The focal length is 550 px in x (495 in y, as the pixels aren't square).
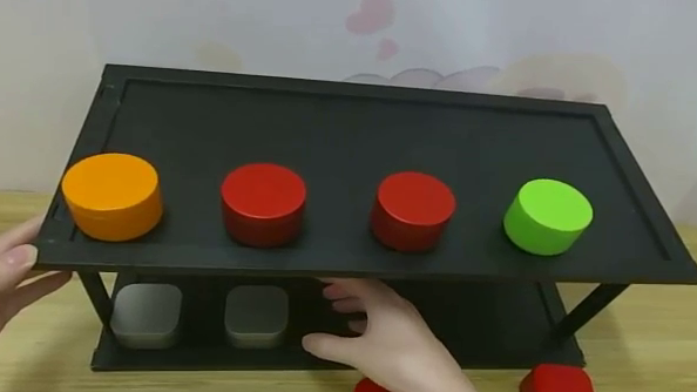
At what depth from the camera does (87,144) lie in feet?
1.32

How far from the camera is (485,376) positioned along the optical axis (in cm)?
55.3

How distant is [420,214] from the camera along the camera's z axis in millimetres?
355

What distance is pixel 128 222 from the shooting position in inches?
13.17

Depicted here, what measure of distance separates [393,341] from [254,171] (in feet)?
0.54

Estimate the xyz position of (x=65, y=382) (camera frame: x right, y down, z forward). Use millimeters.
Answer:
(-235, 173, 452)

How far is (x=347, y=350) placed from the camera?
0.40 m

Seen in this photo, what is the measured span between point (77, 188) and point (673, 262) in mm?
425

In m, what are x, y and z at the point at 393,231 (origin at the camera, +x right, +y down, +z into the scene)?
(0.031, 0.028, 0.383)

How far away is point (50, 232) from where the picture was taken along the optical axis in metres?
0.34

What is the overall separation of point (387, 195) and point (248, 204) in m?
0.09

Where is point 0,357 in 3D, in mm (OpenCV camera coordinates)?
(-296, 152, 465)

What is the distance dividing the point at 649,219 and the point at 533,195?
0.13 m

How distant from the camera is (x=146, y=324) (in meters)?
0.47

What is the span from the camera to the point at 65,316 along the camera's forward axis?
1.638 ft

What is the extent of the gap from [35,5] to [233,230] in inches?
10.53

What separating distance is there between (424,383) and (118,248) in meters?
0.23

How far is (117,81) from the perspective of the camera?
46.1cm
